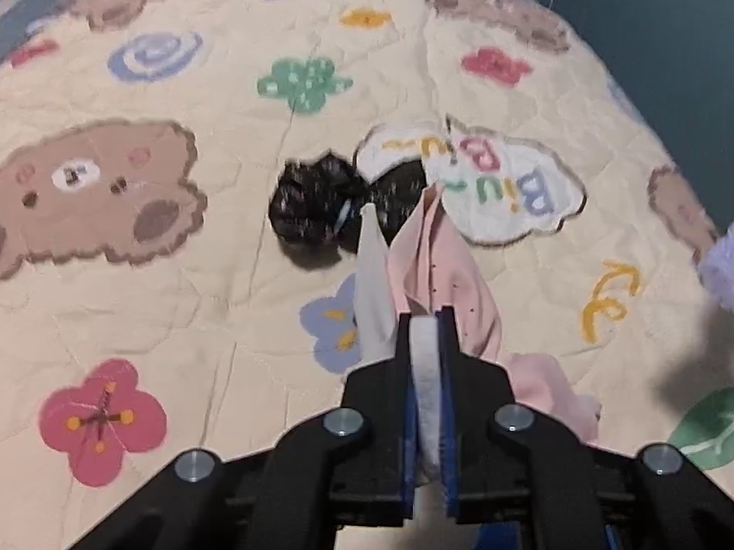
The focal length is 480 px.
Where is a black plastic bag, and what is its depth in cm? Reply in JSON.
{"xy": [319, 198], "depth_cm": 31.2}
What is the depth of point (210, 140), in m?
0.389
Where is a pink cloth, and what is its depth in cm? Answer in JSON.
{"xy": [431, 264], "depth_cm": 15.0}
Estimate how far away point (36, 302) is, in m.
0.245
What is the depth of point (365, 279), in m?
0.144
